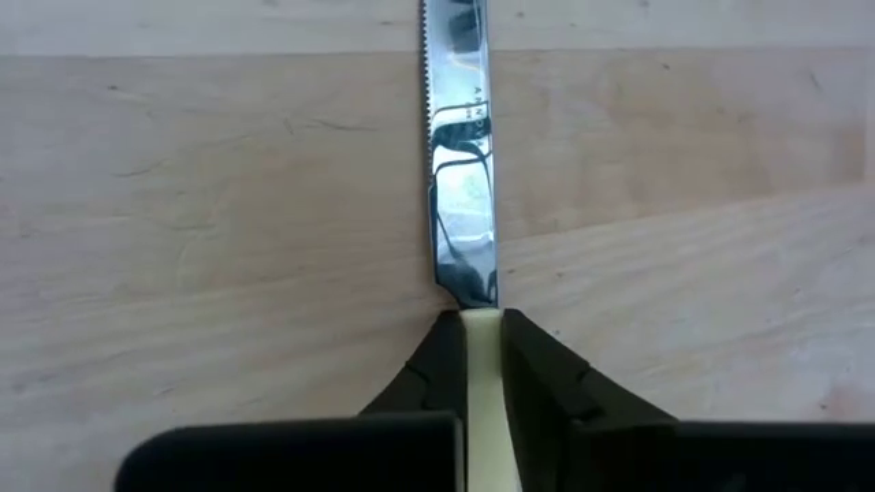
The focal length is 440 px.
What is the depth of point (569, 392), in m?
0.066
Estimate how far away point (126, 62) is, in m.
0.069
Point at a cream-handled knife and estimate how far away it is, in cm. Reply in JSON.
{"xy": [460, 178], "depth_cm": 8.8}
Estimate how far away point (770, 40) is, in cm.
10.6
